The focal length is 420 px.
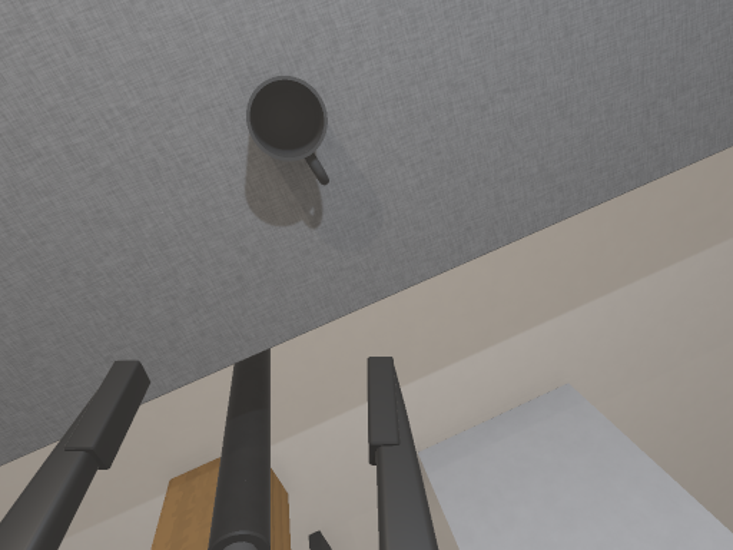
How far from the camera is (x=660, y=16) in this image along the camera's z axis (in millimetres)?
478

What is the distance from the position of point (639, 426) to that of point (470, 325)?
113.0 cm

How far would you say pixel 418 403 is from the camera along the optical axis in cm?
166.1

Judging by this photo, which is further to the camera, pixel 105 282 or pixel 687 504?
pixel 687 504

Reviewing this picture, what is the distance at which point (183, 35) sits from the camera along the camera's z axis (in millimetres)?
390

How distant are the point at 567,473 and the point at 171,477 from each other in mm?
1421

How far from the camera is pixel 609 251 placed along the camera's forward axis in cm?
159.1

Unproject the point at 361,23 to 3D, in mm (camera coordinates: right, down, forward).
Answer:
(-5, -250, 417)

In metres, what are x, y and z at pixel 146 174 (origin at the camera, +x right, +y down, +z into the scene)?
(-0.223, -0.102, 0.425)

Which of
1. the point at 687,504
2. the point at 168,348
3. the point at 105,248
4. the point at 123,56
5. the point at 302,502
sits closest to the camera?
the point at 123,56

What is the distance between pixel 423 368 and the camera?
1605 millimetres

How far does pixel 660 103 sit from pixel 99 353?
2.412ft

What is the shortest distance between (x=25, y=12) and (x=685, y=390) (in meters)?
2.531

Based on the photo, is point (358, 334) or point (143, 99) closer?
point (143, 99)

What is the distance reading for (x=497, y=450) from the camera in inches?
64.11

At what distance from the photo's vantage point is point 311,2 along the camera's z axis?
402 mm

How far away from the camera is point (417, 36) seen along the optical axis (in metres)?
0.432
